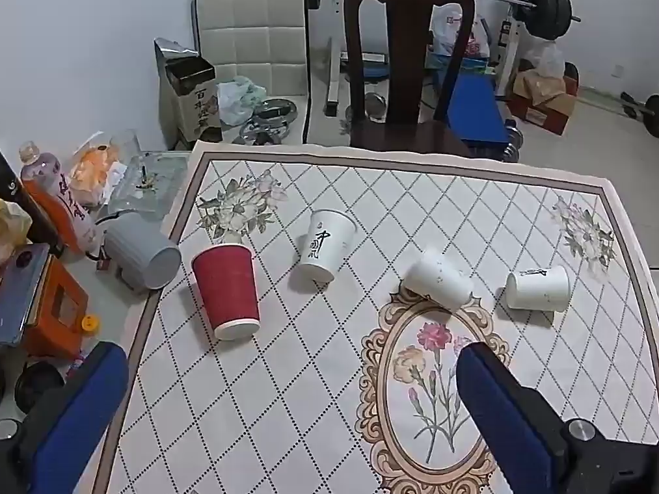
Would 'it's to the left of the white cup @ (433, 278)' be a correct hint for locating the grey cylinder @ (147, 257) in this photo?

yes

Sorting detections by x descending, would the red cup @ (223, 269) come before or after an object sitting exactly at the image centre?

after

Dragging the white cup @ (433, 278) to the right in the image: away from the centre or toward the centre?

away from the centre

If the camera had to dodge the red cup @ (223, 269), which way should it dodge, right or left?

right

